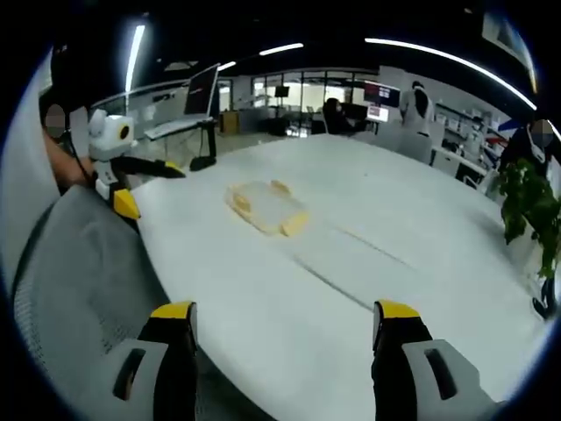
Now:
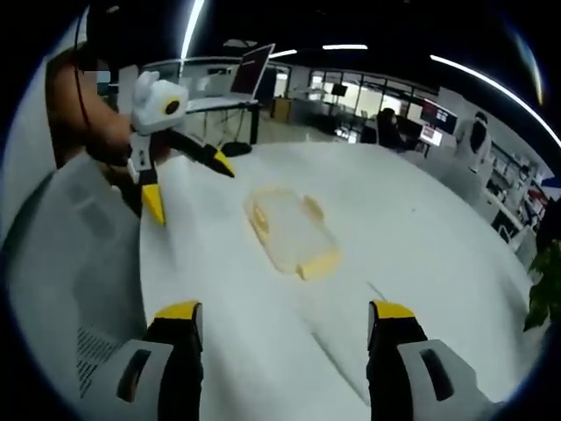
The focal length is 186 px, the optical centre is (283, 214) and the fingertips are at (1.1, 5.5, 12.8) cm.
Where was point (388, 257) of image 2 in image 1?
[353, 210]
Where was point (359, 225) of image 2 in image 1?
[322, 193]
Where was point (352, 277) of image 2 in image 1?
[326, 227]
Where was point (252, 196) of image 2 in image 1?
[230, 190]
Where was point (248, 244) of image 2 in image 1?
[234, 223]
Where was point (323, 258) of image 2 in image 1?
[297, 218]
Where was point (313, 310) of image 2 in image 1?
[300, 253]
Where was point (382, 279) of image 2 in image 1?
[352, 225]
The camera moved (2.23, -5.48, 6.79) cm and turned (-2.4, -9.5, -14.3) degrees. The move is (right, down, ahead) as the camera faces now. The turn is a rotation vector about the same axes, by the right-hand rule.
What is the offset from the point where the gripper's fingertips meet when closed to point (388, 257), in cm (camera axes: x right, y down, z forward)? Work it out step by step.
Same point in image 1: (353, 210)
Lens distortion: too large to triangulate
Depth by eye ≈ 27.3 cm
Right of the camera ≈ 17.9 cm
Down from the camera ≈ 7.3 cm
Offset = (right, down, depth) - fingertips = (17.9, 7.3, 27.3) - (1.1, 5.5, 12.8) = (16.8, 1.8, 14.5) cm
Would the fingertips close on that exact spot? no
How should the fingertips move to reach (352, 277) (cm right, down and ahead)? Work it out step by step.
Same point in image 1: (326, 227)
Lens distortion: too large to triangulate
Depth by eye ≈ 23.7 cm
Right of the camera ≈ 9.8 cm
Down from the camera ≈ 8.8 cm
Offset = (right, down, depth) - fingertips = (9.8, 8.8, 23.7) - (1.1, 5.5, 12.8) = (8.7, 3.3, 10.9) cm
Would the fingertips close on that exact spot? no
